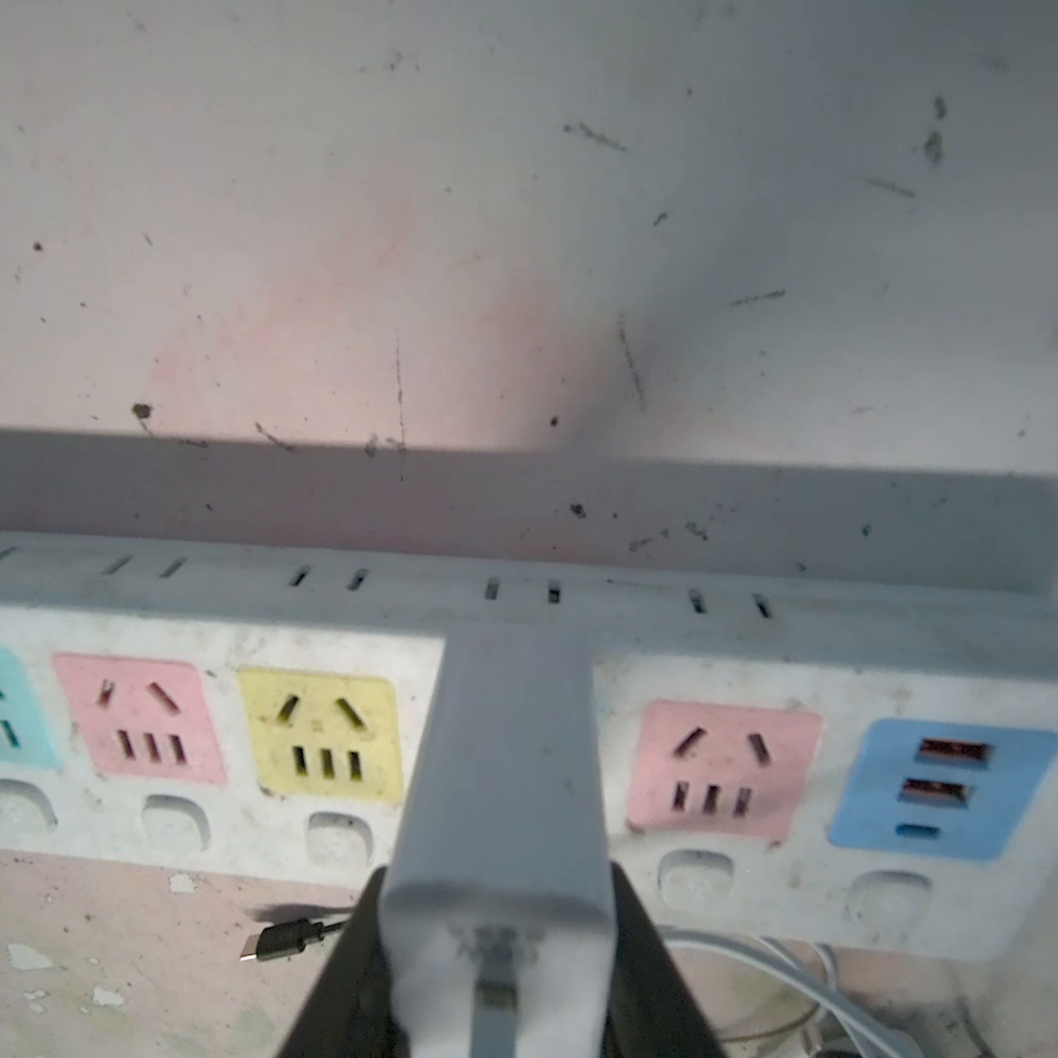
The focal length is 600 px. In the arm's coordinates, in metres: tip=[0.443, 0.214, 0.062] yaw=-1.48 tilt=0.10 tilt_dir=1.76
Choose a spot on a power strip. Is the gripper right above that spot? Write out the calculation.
Power strip: pixel (865, 751)
Spot straight below the gripper: (509, 664)
Offset right in the picture: about 0.062 m
Offset up in the picture: about 0.013 m, ignoring height (the point only appears below the landing spot because of the viewpoint)
Picture right, in the arm's axes = (cos(yaw), sin(yaw)) = (cos(-1.48), sin(-1.48)) = (0.091, -0.996)
Picture up, in the arm's axes = (-sin(yaw), cos(yaw)) = (0.996, 0.091)
Move = offset right * picture right + offset up * picture up = 0.062 * (0.091, -0.996) + 0.013 * (0.996, 0.091) = (0.019, -0.061) m
Goal = tip + move = (0.443, 0.214) + (0.019, -0.061) = (0.462, 0.153) m
Length of the move = sqrt(0.019^2 + (-0.061)^2) = 0.064 m
Lined up (within 0.02 m)? 0.064 >= 0.02, so no
